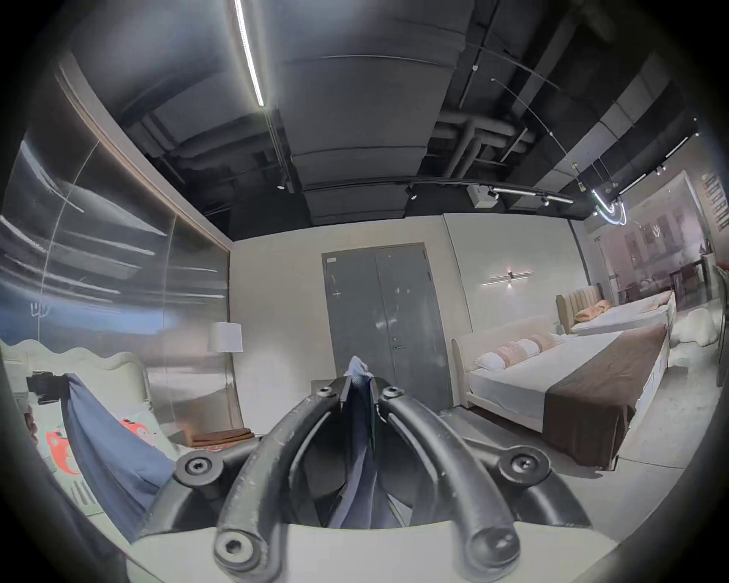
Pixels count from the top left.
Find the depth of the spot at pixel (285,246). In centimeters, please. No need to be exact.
Roughly 286 cm from the viewpoint.

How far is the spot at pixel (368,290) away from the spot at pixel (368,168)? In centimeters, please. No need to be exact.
Close to 148 cm.

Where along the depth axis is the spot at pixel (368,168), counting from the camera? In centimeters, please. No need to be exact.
About 203 cm.

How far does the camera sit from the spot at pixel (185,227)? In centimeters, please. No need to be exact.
Approximately 177 cm.

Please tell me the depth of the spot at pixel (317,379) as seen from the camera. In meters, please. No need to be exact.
That's 2.49 m.

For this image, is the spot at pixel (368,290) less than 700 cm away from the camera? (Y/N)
Y

